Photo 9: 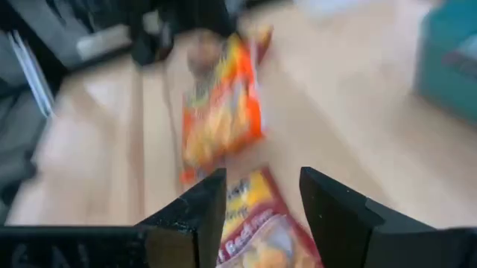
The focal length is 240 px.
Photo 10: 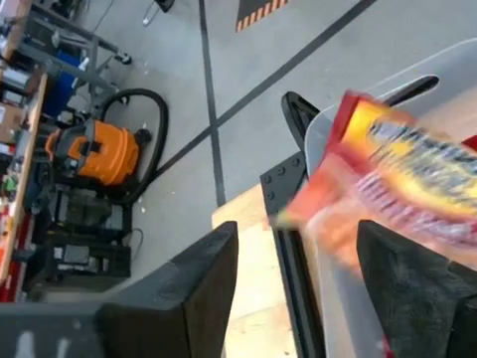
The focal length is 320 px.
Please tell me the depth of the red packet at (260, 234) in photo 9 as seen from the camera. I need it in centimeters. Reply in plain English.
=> The red packet at (260, 234) in photo 9 lies at roughly 20.2 centimetres from the camera.
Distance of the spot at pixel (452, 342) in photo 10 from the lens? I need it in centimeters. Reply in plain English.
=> The range from the camera to the spot at pixel (452, 342) in photo 10 is 5.6 centimetres.
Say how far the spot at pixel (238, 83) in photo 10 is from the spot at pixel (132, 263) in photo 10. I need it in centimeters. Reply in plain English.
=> Measured in 3D, the distance from the spot at pixel (238, 83) in photo 10 to the spot at pixel (132, 263) in photo 10 is 141.0 centimetres.
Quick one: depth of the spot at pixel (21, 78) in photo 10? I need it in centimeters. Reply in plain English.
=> The spot at pixel (21, 78) in photo 10 appears at a camera distance of 286.9 centimetres.
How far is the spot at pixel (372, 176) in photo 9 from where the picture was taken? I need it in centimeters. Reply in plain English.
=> The distance between the camera and the spot at pixel (372, 176) in photo 9 comes out to 23.1 centimetres.
